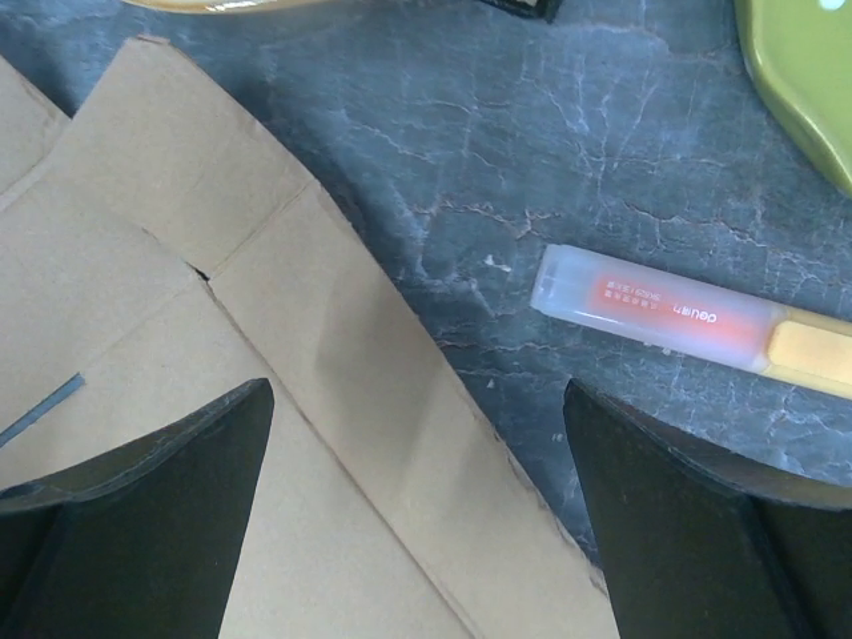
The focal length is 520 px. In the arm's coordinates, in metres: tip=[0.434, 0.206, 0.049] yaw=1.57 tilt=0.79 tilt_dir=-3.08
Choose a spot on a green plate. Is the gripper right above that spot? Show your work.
Green plate: pixel (794, 40)
Going straight down, the gripper lands at: (422, 375)
Offset right in the picture ≈ 0.111 m
Offset up in the picture ≈ 0.103 m
Picture right, in the arm's axes = (cos(yaw), sin(yaw)) = (cos(1.57), sin(1.57)) = (0.001, 1.000)
Picture up, in the arm's axes = (-sin(yaw), cos(yaw)) = (-1.000, 0.001)
Move = offset right × picture right + offset up × picture up = 0.111 × (0.001, 1.000) + 0.103 × (-1.000, 0.001) = (-0.103, 0.111) m
Goal = tip + move = (0.434, 0.206) + (-0.103, 0.111) = (0.331, 0.317) m
Length of the move = √((-0.103)² + 0.111²) = 0.151 m
Lined up (within 0.02 m)? 0.151 ≥ 0.02, so no
